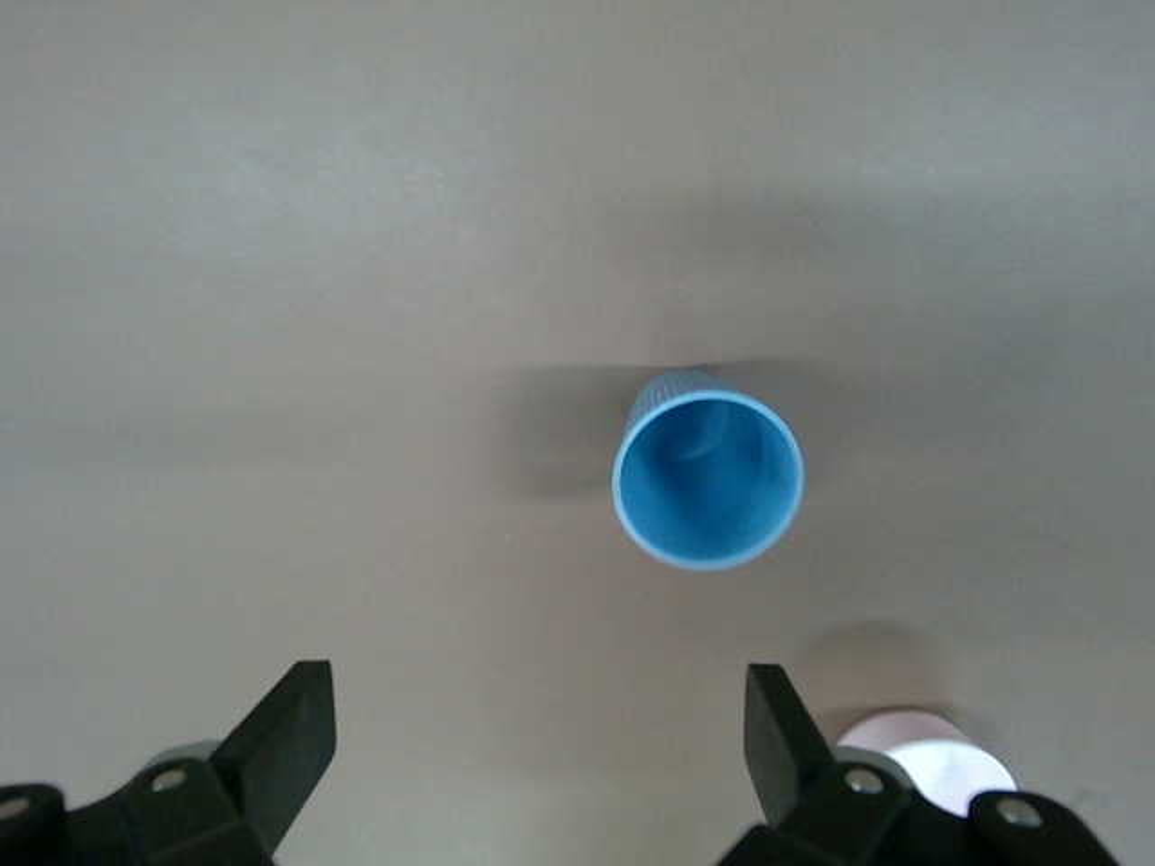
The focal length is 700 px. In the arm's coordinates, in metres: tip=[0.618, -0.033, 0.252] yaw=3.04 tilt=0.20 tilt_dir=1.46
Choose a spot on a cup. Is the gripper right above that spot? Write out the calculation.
Cup: pixel (708, 468)
Spot straight below the gripper: (565, 425)
Gap right in the image ≈ 0.081 m
Gap up in the image ≈ -0.022 m
Image right, in the arm's axes = (cos(yaw), sin(yaw)) = (cos(3.04), sin(3.04)) = (-0.995, 0.101)
Image up, in the arm's axes = (-sin(yaw), cos(yaw)) = (-0.101, -0.995)
Move = gap right × image right + gap up × image up = 0.081 × (-0.995, 0.101) + (-0.022) × (-0.101, -0.995) = (-0.078, 0.030) m
New position = tip + move = (0.618, -0.033) + (-0.078, 0.030) = (0.540, -0.003) m
Distance to move = √((-0.078)² + 0.030²) = 0.084 m
Lined up (within 0.02 m)? 0.084 ≥ 0.02, so no
